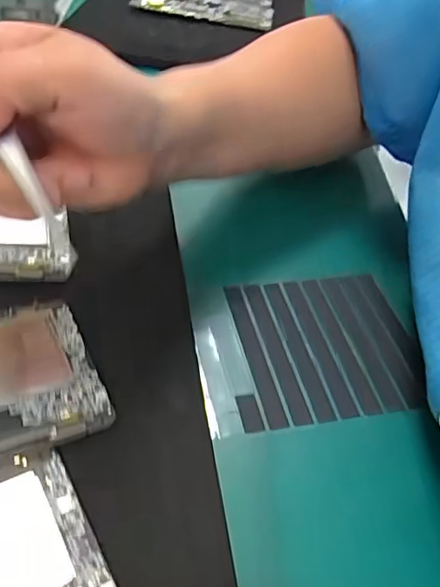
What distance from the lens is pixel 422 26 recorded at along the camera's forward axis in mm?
281

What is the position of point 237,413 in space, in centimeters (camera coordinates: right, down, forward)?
(0.8, 5.5, 26.6)

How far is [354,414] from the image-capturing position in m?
0.277

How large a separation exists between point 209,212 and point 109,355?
142 mm

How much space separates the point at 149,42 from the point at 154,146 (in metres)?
0.328

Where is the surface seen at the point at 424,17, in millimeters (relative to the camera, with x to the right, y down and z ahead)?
(107, -146, 281)

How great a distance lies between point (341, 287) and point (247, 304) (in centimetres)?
6.1

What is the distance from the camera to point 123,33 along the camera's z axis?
19.65 inches

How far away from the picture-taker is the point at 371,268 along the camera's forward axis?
1.120 feet

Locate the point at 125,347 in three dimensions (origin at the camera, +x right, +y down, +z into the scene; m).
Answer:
(-0.048, 0.025, 0.270)

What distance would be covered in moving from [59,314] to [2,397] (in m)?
0.051

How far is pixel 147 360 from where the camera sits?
26.6 centimetres

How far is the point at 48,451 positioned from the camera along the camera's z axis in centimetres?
22.0

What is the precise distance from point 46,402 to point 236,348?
101 millimetres

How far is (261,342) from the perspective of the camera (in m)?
0.295

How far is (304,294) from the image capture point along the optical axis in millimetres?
325

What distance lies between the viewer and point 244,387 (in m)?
0.276
